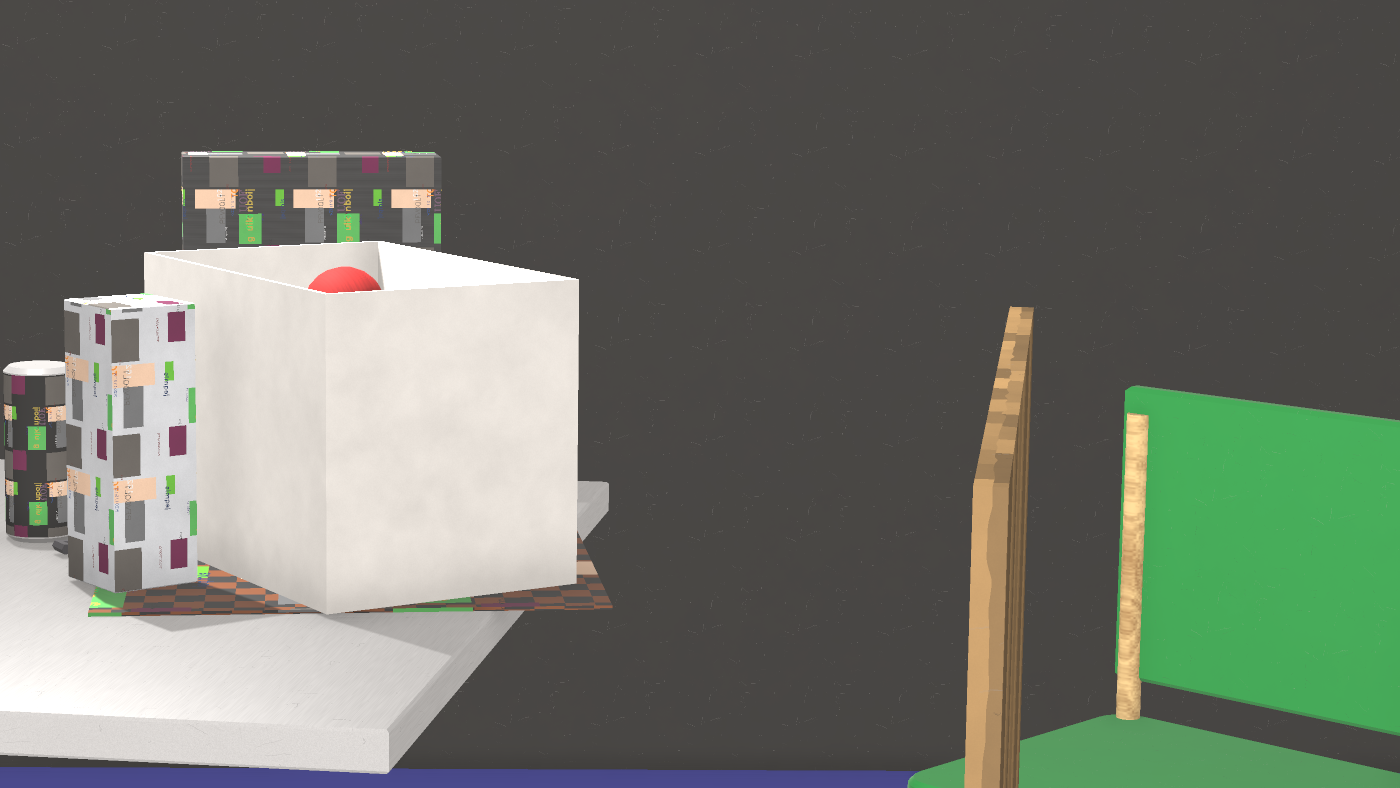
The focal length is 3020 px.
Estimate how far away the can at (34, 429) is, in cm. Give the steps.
Actual size ≈ 13.8 cm
Opposite edges: (33, 361), (36, 542)
Size in pixels = sqrt((36 - 33)^2 + (542 - 361)^2) = 181 px
Depth = focal length * actual size / size in pixels = 3020 * 13.8 / 181 = 230.3 cm
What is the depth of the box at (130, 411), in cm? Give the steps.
Actual size ≈ 20.7 cm
Opposite edges: (129, 295), (133, 590)
Size in pixels = sqrt((133 - 129)^2 + (590 - 295)^2) = 295 px
Depth = focal length * actual size / size in pixels = 3020 * 20.7 / 295 = 211.9 cm
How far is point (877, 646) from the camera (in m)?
4.954
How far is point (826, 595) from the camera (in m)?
4.938
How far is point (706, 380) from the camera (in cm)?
487.7
